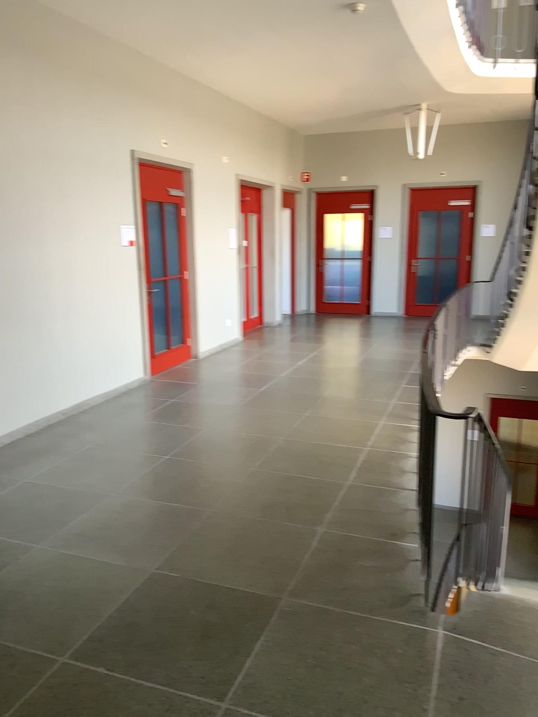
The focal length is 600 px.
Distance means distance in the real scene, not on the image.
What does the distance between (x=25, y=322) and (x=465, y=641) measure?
396 centimetres

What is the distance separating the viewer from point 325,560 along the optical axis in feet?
9.88

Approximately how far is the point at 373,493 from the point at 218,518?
1006 mm

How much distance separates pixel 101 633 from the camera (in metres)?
2.46

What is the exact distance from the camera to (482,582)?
3.31 meters

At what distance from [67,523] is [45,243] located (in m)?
2.56

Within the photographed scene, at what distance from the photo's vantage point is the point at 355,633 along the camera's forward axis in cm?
246

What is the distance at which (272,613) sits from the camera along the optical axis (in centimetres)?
259

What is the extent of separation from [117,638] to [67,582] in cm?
53

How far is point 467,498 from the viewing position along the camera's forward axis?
311cm

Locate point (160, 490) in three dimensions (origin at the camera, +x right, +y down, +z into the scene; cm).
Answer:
(-69, 90, 383)

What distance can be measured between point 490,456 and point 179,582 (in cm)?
163

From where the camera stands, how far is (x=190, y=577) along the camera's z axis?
2.87 metres

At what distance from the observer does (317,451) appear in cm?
449

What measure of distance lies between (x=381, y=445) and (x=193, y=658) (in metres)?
2.61

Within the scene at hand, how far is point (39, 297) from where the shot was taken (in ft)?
16.3

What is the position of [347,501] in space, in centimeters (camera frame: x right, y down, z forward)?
(49, 93, 367)

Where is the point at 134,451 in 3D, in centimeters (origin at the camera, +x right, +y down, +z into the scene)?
(-100, 76, 450)
